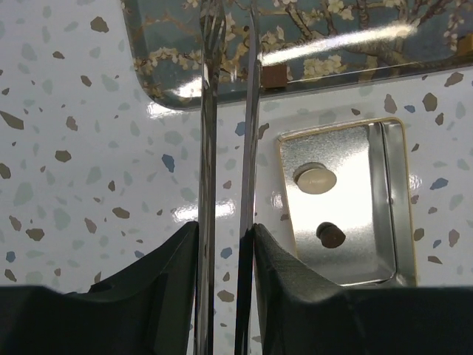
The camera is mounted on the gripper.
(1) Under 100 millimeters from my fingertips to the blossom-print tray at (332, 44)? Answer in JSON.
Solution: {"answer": false}
